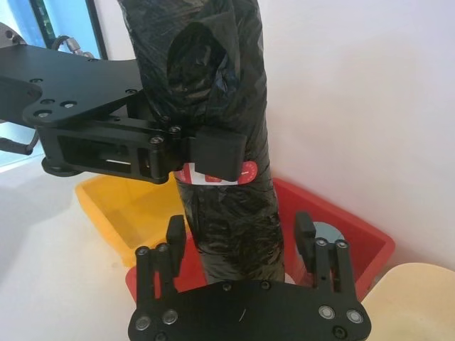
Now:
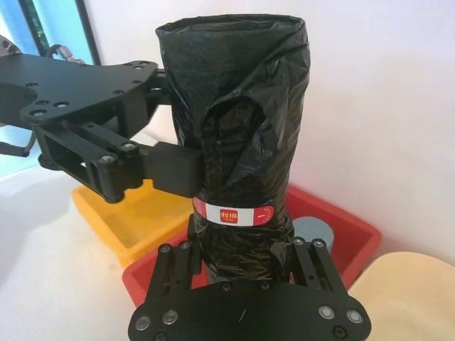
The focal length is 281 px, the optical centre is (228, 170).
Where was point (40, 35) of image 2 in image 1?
[46, 24]
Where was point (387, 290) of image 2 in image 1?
[398, 301]
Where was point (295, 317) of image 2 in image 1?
on the gripper
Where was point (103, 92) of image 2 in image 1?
[113, 89]
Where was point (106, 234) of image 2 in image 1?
[109, 232]
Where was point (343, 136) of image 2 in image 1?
[359, 139]
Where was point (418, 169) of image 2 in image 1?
[438, 177]
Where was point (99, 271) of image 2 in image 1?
[100, 270]
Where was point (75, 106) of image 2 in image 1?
[85, 106]
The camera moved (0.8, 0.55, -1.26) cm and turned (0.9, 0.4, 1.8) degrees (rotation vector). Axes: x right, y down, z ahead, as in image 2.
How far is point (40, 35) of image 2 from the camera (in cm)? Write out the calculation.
Match in image 1: (46, 24)
Lens distortion: small
Without the rotation = (46, 24) rotated by (-0.9, -0.4, -1.8) degrees = (40, 35)
Parallax in x = 40 − 40 = 0 px, too small to triangulate
Estimated depth ≈ 132.5 cm
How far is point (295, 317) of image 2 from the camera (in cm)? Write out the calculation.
Match in image 1: it moves with the camera, so can't triangulate
Estimated depth ≈ 10.1 cm
